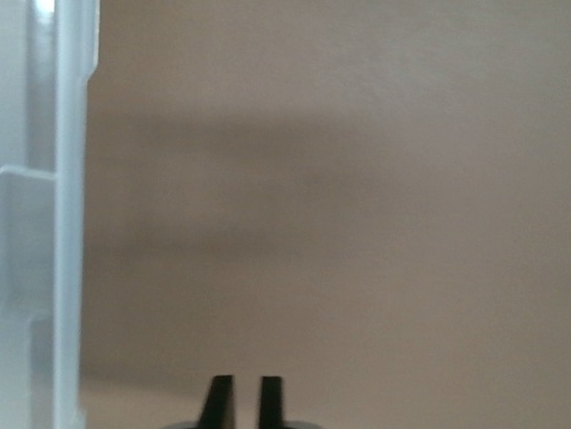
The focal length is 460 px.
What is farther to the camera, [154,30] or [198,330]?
[198,330]

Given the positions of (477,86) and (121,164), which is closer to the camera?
(477,86)

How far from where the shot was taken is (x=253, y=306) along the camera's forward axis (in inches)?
17.11

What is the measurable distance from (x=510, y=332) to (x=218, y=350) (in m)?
0.275

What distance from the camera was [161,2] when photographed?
0.374 metres

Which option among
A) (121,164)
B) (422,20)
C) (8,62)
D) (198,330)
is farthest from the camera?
(198,330)

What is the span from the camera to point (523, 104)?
1.210 feet

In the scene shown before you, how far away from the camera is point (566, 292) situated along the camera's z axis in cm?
40.3

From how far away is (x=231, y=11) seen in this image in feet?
1.217

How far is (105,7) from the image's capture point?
1.244ft

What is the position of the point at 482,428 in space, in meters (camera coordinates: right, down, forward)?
(0.193, 0.210, 0.446)

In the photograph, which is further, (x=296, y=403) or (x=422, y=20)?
(x=296, y=403)

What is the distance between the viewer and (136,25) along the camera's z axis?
1.248 feet

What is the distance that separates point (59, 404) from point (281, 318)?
214 mm

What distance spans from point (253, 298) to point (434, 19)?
27.8cm

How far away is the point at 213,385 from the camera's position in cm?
14.7

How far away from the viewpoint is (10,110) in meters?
0.238

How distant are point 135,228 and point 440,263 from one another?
0.910 feet

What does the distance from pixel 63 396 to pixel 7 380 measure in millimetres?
44

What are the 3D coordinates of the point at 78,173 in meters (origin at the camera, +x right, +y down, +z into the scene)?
(-0.108, -0.021, 0.238)

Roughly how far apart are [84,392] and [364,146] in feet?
1.260

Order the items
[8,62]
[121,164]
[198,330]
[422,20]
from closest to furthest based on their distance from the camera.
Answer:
[8,62]
[422,20]
[121,164]
[198,330]

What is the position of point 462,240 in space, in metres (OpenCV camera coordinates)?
(0.153, 0.023, 0.401)
